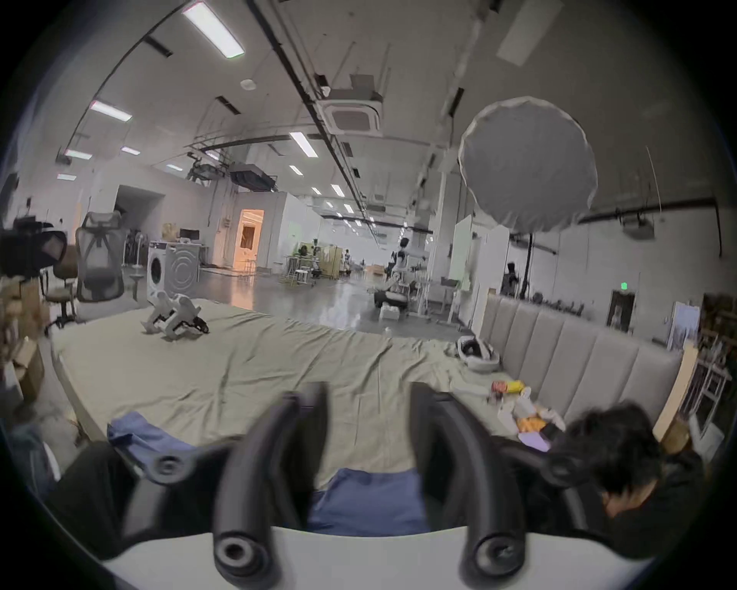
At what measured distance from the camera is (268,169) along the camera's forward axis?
6396 mm

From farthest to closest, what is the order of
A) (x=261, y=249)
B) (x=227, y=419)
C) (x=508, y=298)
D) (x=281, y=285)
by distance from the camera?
(x=261, y=249) → (x=281, y=285) → (x=508, y=298) → (x=227, y=419)

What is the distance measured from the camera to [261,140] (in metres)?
4.155

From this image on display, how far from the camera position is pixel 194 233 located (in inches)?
225.44

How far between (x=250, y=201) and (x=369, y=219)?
460.3 cm

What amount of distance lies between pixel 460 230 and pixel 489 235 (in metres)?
1.201

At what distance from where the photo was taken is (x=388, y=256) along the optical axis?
781.1 centimetres

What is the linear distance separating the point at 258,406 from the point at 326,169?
824.5cm

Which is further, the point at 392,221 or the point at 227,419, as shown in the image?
the point at 392,221

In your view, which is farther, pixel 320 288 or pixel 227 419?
pixel 320 288

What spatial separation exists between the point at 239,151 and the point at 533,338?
8.986 m

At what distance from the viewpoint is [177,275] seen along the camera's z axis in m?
2.040

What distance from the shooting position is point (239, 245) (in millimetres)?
6952

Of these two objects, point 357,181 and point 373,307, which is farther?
point 357,181

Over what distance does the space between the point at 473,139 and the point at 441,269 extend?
5.264 metres

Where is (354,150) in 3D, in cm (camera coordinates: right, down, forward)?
(-53.4, -531.0, 688.6)

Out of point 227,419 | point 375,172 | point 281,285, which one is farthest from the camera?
point 375,172

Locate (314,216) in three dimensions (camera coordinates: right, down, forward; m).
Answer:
(-2.139, -3.165, 8.175)

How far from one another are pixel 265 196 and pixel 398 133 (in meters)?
5.087

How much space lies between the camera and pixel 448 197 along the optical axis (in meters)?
5.835

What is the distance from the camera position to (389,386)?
27.49 inches

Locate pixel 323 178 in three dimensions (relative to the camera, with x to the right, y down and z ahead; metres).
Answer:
(-1.707, -4.378, 7.318)

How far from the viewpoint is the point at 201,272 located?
5504 millimetres
